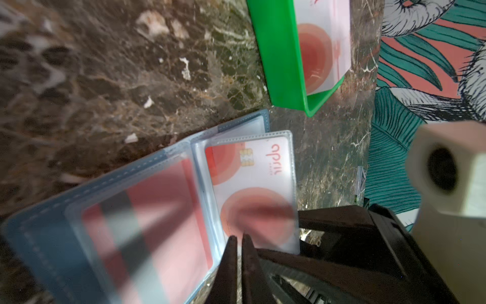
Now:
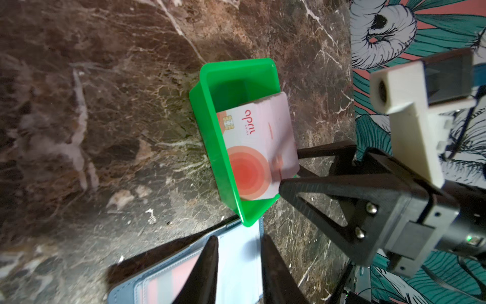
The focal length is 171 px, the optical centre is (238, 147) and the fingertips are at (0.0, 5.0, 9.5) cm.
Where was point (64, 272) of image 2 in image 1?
[79, 78]
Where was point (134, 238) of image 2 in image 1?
[165, 85]
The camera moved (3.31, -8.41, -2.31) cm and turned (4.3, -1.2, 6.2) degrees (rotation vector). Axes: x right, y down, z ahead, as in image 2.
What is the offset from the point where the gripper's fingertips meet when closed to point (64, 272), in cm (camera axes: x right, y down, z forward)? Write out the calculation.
In image 1: (79, 78)
Lens distortion: small
Corrected for the turn = (79, 78) rotated by (-4.3, 1.2, -6.2) degrees = (84, 110)
Parallax in y = 110 − 272 = -162 px
Pixels from centre = 110 − 147 = -37 px
Depth = (focal length × move down − pixels from centre × move ahead) / parallax = (171 × (-8.41) − (-37) × (-2.31)) / (-162) = (-1438.11 − 85.47) / (-162) = -1523.58 / (-162) = 9.4 cm
Right of the camera ≈ -9.7 cm
Down from the camera ≈ 6.5 cm
From the fingertips = (right, down, depth) − fingertips = (-9.7, 6.5, 9.4) − (0.0, 5.0, 9.5) = (-9.7, 1.5, -0.1) cm
Between the fingers? no
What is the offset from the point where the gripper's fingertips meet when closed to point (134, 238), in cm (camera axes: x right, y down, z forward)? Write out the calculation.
In image 1: (165, 85)
Lens distortion: small
Corrected for the turn = (165, 85) rotated by (-4.3, 1.2, -6.2) degrees = (165, 107)
Parallax in y = 107 − 238 = -131 px
Pixels from centre = 107 − 147 = -40 px
Depth = (focal length × move down − pixels from centre × move ahead) / parallax = (171 × (-8.41) − (-40) × (-2.31)) / (-131) = (-1438.11 − 92.4) / (-131) = -1530.51 / (-131) = 11.7 cm
Right of the camera ≈ -7.1 cm
Down from the camera ≈ 5.8 cm
From the fingertips = (right, down, depth) − fingertips = (-7.1, 5.8, 11.7) − (0.0, 5.0, 9.5) = (-7.1, 0.8, 2.2) cm
Between the fingers? no
